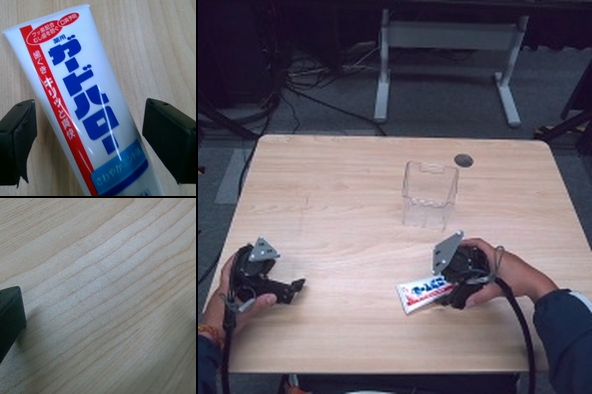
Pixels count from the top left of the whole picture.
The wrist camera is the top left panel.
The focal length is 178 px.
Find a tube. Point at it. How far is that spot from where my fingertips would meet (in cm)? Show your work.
Where the fingertips would meet: at (88, 108), depth ≈ 11.2 cm
Tube: at (82, 101), depth ≈ 9.6 cm
Ahead = object depth - fingertip depth = 9.6 - 11.2 = -1.6 cm
Right of the fingertips ≈ -0.5 cm
Down from the fingertips ≈ -0.4 cm
Distance = √(ahead² + right² + down²) = √((-1.6)² + (-0.5)² + (-0.4)²) = 1.7 cm
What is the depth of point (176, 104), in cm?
12.8
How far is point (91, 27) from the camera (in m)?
0.114
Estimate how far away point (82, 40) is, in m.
0.109
